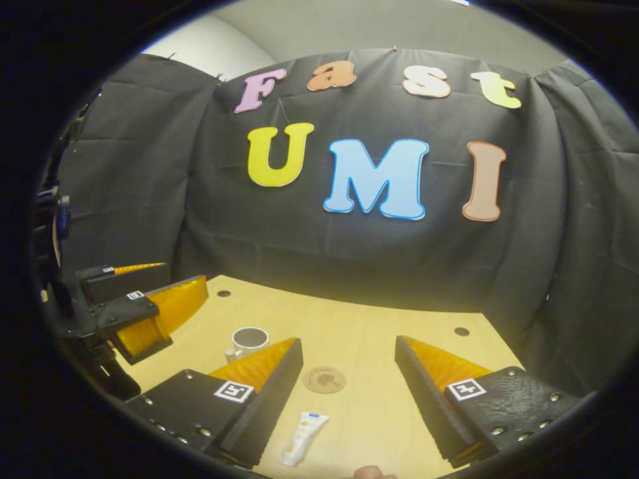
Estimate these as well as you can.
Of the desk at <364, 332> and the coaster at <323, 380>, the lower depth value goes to the coaster.
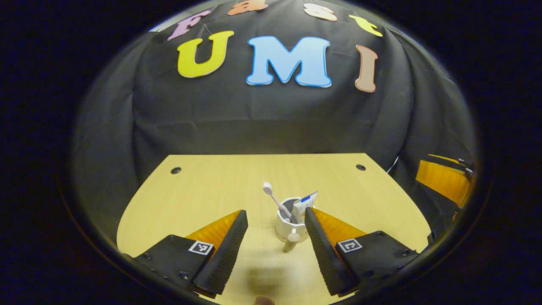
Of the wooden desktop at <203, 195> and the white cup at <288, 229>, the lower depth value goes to the white cup.
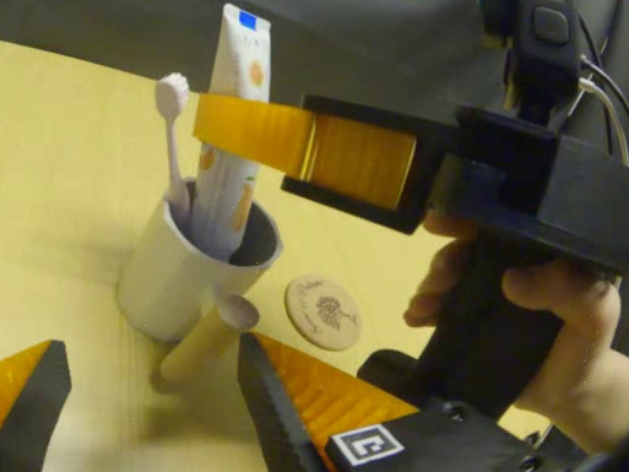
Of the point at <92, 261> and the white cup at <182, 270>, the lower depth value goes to the white cup at <182, 270>.
